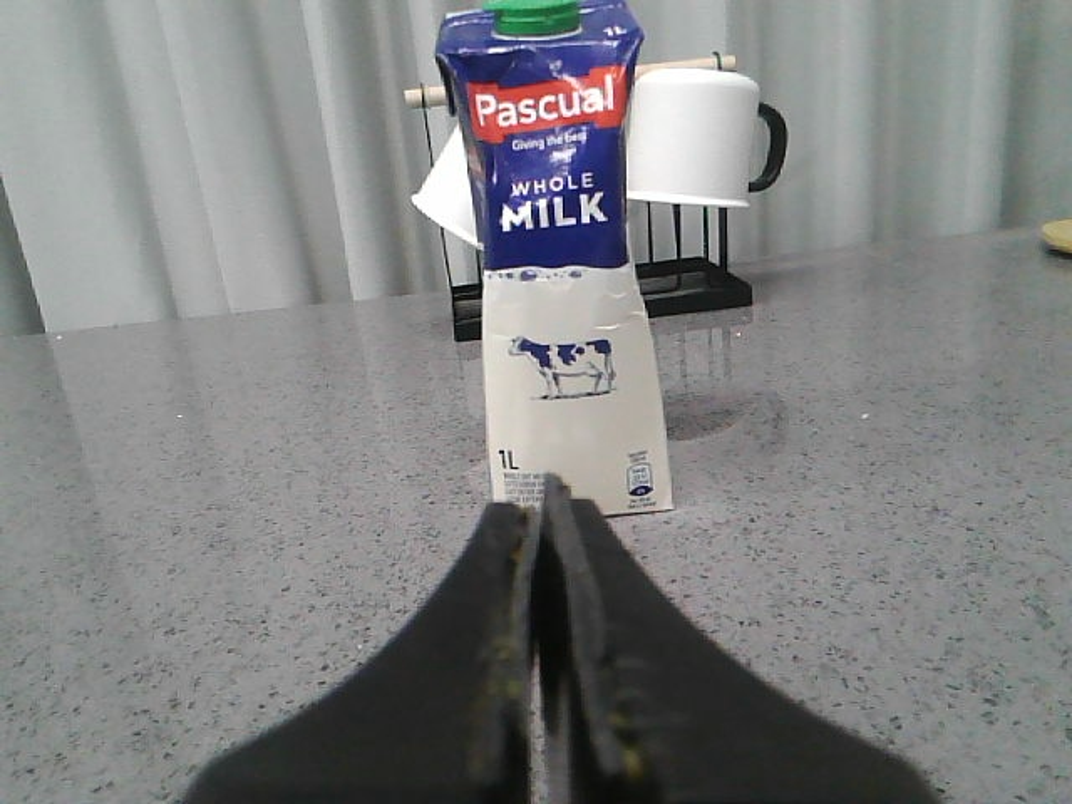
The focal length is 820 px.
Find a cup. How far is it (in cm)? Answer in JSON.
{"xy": [694, 116], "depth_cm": 54.8}
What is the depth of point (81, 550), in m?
0.362
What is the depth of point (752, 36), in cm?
72.8
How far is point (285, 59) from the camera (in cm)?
72.1
